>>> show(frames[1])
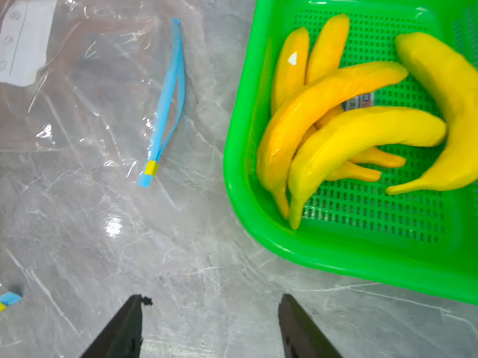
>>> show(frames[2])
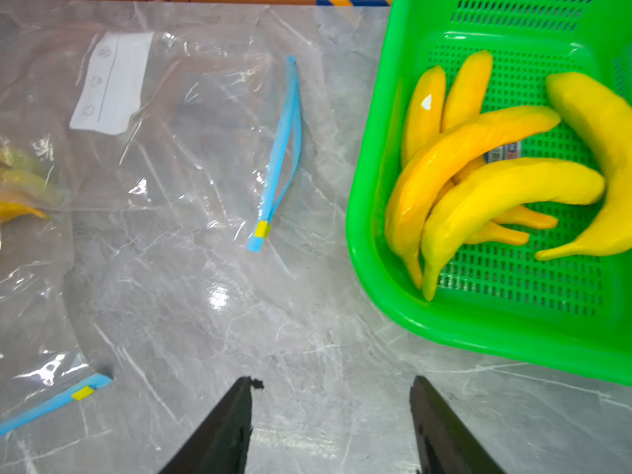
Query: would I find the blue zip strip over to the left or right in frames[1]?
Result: Left
